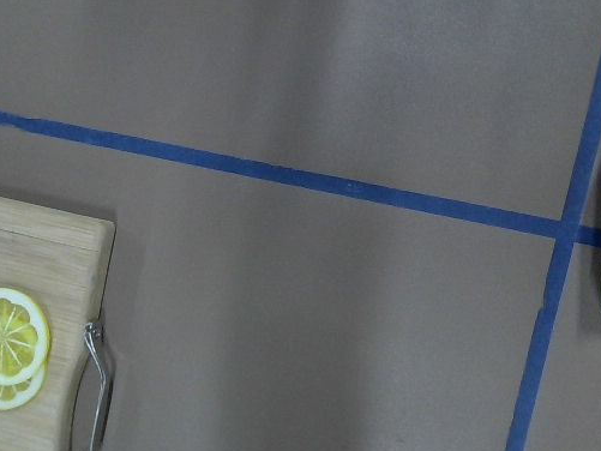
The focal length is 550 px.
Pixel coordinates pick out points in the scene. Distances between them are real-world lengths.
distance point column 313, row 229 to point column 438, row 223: 2.8 inches
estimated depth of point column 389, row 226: 12.6 inches
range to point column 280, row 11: 13.0 inches
